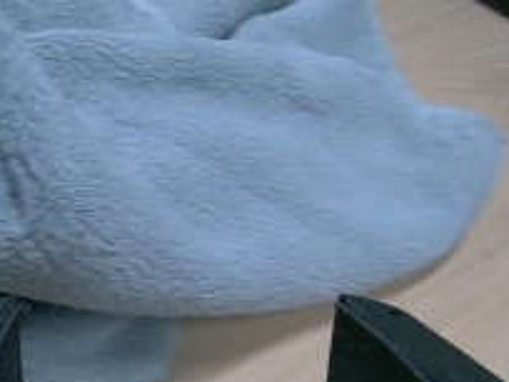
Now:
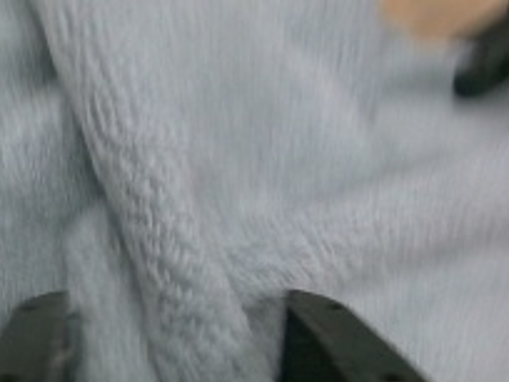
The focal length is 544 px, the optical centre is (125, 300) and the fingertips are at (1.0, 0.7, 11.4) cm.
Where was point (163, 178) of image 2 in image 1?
[385, 242]
